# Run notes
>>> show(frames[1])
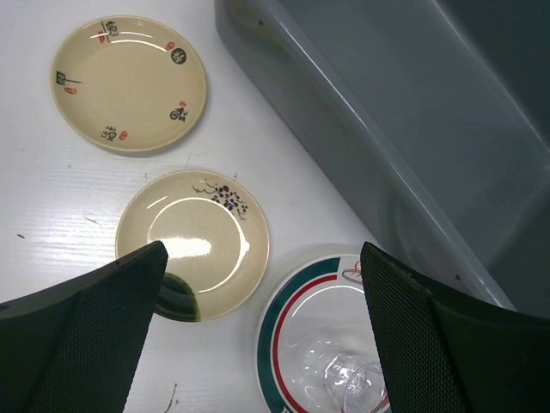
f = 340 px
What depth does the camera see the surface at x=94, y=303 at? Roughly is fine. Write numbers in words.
Ninety millimetres.
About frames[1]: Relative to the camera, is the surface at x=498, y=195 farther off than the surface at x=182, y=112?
Yes.
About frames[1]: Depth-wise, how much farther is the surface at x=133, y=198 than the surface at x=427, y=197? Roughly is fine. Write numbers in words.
Sixty-eight millimetres.
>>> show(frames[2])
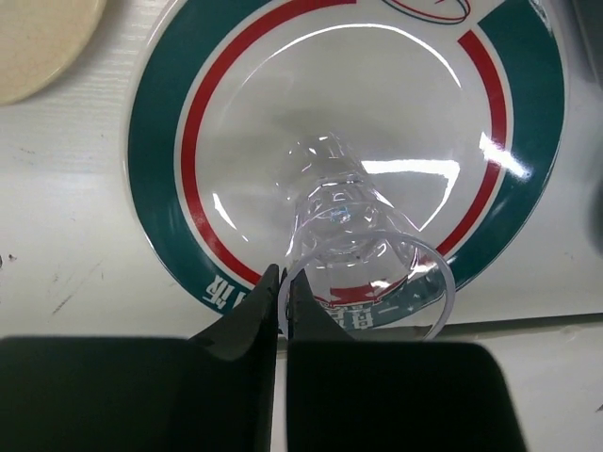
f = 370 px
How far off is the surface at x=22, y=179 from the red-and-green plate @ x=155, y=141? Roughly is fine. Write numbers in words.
Sixty-nine millimetres.
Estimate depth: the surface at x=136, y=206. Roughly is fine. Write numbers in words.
One hundred fifty-eight millimetres.
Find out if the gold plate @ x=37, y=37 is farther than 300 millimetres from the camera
No.
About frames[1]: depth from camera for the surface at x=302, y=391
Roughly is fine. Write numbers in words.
Three hundred fifty-two millimetres.
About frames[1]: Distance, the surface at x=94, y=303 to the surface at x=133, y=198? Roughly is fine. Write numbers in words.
Two hundred sixty-three millimetres.
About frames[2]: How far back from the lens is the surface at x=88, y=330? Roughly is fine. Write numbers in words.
Two hundred twenty millimetres.
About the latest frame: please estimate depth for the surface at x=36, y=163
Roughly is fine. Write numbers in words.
One hundred sixty-four millimetres.
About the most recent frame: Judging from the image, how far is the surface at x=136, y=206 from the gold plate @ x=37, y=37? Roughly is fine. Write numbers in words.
Sixty-nine millimetres.
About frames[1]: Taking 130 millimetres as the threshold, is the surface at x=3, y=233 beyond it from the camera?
Yes.
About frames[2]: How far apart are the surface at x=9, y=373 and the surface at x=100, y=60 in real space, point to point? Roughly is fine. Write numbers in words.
One hundred forty-nine millimetres.
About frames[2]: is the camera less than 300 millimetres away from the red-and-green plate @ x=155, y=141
Yes.
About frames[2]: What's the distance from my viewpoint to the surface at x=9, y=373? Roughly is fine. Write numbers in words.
Thirty-two millimetres.
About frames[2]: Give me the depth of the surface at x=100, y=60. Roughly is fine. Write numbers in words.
One hundred forty-five millimetres.
